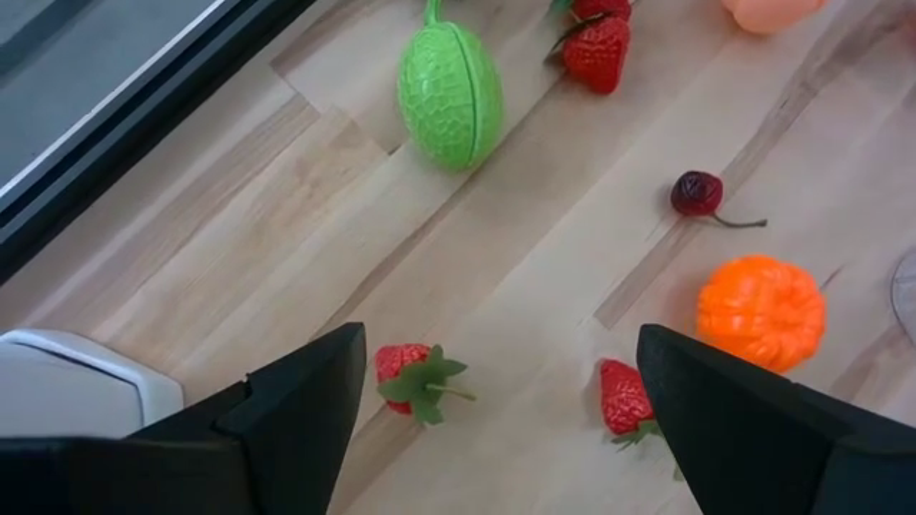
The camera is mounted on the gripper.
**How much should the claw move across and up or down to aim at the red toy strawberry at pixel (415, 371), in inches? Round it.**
1 left / 2 down

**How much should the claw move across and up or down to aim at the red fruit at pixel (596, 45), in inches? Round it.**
2 right / 3 up

